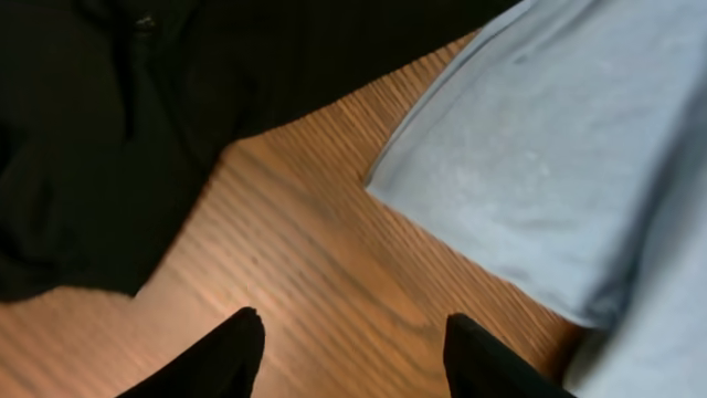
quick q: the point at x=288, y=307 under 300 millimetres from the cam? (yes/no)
yes
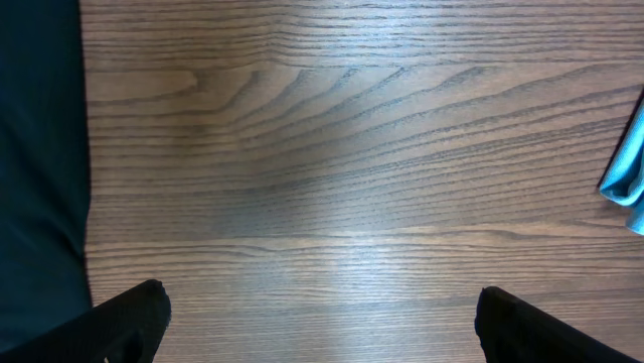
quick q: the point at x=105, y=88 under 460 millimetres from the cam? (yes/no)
yes
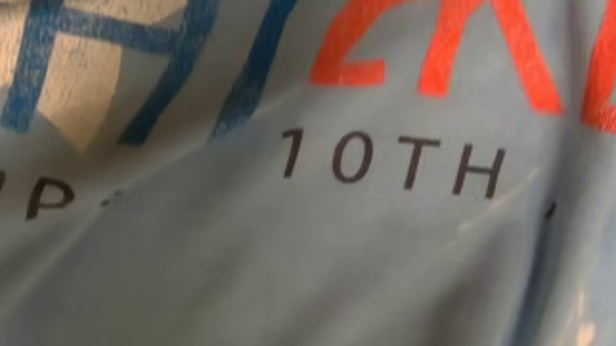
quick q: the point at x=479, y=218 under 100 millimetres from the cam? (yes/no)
no
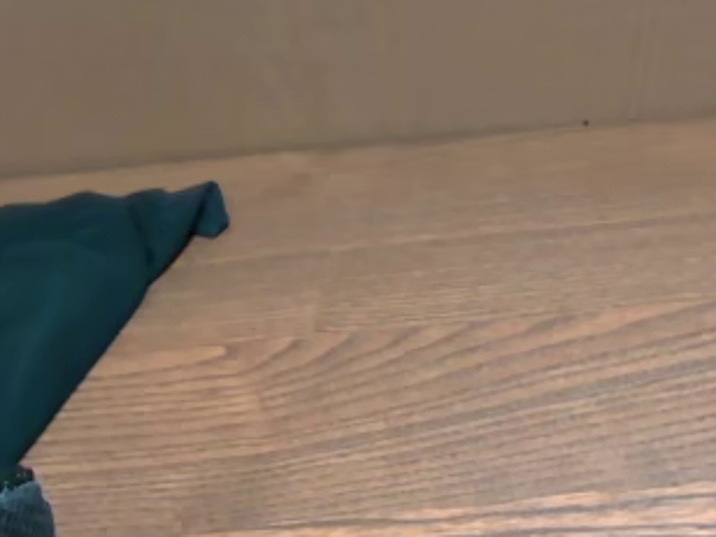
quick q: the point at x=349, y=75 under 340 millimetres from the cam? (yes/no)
no
